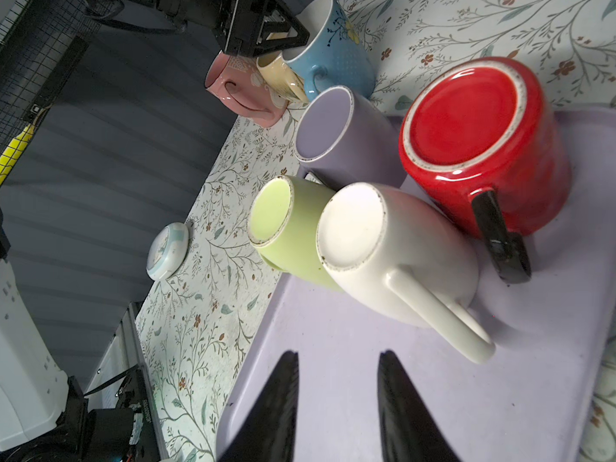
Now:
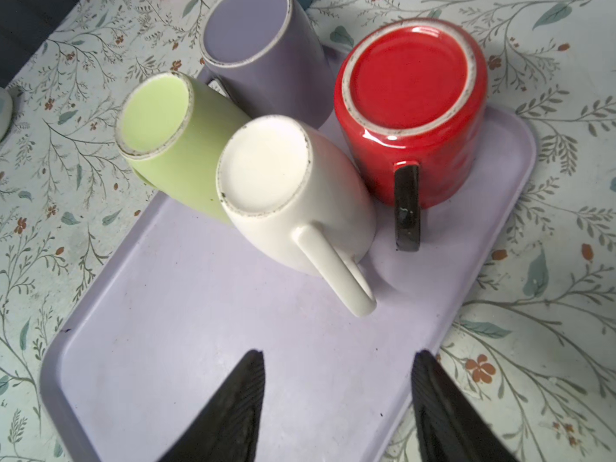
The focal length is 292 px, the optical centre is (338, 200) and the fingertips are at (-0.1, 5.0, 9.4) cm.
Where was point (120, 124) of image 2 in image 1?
[249, 224]
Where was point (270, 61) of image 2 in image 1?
[347, 145]
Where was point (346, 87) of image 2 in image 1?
[408, 143]
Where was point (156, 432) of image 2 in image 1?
out of view
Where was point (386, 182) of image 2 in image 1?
[468, 216]
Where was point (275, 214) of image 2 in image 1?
[365, 264]
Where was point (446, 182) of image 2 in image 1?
[538, 199]
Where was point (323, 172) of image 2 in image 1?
[402, 220]
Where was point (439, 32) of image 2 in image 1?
[479, 68]
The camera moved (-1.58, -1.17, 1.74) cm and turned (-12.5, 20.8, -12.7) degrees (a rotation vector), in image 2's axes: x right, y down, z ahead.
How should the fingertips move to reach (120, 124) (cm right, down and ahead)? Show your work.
Same point in image 1: (249, 224)
Lens distortion: small
Without the rotation = (249, 224) rotated by (12.5, -20.8, 12.7) degrees = (114, 119)
Parallax in x = 114 - 120 = -6 px, too small to triangulate
Estimated depth ≈ 18.0 cm
Right of the camera ≈ -13.5 cm
Down from the camera ≈ -4.4 cm
Offset = (right, down, depth) - fingertips = (-13.5, -4.4, 18.0) - (-0.1, 5.0, 9.4) = (-13.4, -9.4, 8.6) cm
If I closed now, would that point be between the fingertips? no
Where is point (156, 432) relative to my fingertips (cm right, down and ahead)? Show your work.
Same point in image 1: out of view, so can't triangulate
Estimated depth ≈ 21.9 cm
Right of the camera ≈ -13.7 cm
Down from the camera ≈ 16.4 cm
Offset = (right, down, depth) - fingertips = (-13.7, 16.4, 21.9) - (-0.1, 5.0, 9.4) = (-13.6, 11.4, 12.5) cm
If I closed now, would that point be between the fingertips? no
